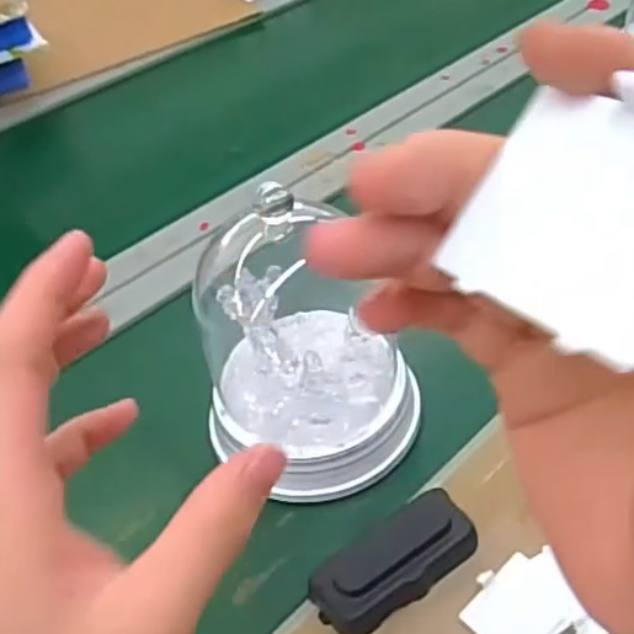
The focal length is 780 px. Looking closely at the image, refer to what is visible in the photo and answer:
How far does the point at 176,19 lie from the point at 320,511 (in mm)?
902

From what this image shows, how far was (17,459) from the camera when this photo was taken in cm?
22.8

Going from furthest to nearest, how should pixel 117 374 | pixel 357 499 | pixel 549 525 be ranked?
pixel 117 374, pixel 357 499, pixel 549 525

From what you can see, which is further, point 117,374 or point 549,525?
point 117,374

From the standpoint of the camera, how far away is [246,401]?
0.57 meters

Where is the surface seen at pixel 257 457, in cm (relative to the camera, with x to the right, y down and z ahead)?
(-1.7, 4.4, 24.5)

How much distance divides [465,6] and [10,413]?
1.34 meters

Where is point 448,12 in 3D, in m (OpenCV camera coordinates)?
(0.239, -0.545, 1.387)

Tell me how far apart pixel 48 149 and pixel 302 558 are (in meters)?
0.74

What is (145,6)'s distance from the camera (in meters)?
1.22

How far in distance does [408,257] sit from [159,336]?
0.60 metres

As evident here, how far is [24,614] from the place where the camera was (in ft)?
0.70

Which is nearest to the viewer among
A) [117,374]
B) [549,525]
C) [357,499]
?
[549,525]

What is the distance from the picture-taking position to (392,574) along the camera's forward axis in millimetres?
472

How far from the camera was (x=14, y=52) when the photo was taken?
3.175 ft

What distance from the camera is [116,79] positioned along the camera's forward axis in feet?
3.53

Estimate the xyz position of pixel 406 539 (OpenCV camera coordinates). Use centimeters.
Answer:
(5.8, 14.1, 48.5)

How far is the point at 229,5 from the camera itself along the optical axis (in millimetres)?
1176

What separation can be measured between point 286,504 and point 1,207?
0.68 m

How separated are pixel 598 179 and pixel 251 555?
0.43 metres

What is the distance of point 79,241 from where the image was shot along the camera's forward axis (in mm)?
254
